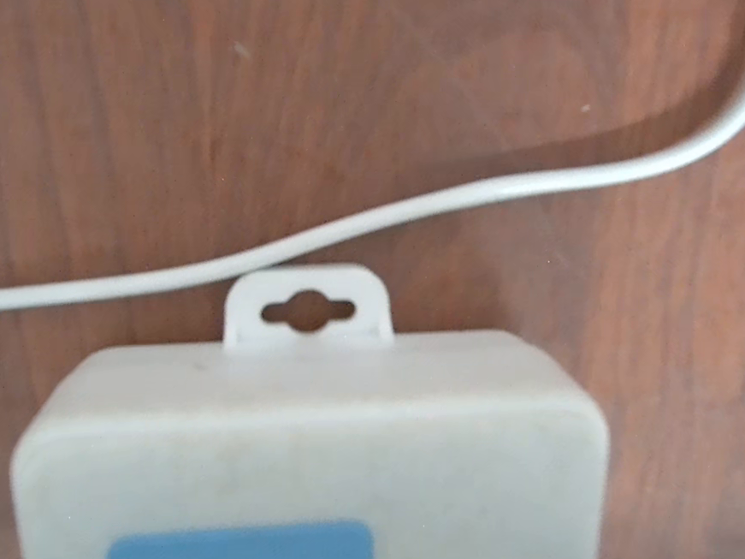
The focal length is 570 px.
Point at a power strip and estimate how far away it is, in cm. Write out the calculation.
Pixel: (311, 514)
Edges: (16, 514), (600, 514)
Size in pixels = 600 - 16 = 584 px
True size: about 7.0 cm
Distance from the camera = focal length * true size / size in pixels = 570 * 7.0 / 584 = 6.8 cm
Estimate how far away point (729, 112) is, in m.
0.094
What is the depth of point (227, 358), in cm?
8.0
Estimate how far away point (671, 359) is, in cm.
10.4
